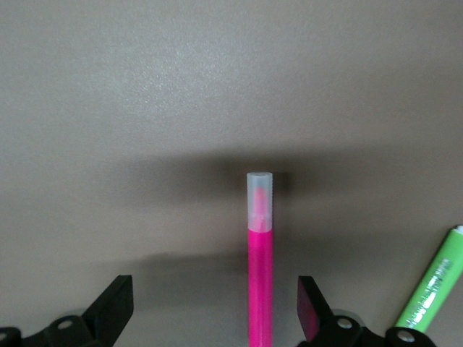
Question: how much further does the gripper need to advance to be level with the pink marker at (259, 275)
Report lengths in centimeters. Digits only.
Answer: 0.9

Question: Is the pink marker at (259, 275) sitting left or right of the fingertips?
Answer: right

